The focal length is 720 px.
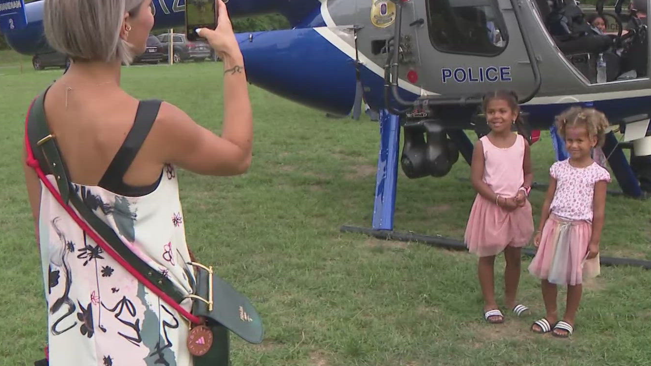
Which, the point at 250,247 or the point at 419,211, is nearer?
the point at 250,247

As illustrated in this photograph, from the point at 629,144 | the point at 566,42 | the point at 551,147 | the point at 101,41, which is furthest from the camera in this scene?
the point at 551,147

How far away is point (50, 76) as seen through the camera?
81.1ft

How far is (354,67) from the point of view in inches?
237

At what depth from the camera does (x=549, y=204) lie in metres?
3.86

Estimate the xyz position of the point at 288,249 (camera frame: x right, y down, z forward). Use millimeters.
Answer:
(-276, 506, 5442)

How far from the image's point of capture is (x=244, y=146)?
1.71 metres

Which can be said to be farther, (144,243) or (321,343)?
(321,343)

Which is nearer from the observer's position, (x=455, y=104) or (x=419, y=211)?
(x=455, y=104)

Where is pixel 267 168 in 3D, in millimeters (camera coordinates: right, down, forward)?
(-703, -180, 8643)

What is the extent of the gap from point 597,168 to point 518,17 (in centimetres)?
173

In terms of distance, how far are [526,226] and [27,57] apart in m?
35.4

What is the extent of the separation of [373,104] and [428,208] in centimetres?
122

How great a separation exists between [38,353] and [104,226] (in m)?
2.57

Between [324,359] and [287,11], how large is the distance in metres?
4.03

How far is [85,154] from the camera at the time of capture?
1.59m

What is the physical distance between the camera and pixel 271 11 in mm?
6954

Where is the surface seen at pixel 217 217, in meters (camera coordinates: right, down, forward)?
(-0.97, 0.31, 6.47)

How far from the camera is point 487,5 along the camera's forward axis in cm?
524

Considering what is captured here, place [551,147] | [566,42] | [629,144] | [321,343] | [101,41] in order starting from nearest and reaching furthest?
[101,41] < [321,343] < [566,42] < [629,144] < [551,147]

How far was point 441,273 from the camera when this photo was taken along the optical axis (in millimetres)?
4867

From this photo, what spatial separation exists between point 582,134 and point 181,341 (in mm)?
2639

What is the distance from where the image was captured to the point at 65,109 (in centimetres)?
160
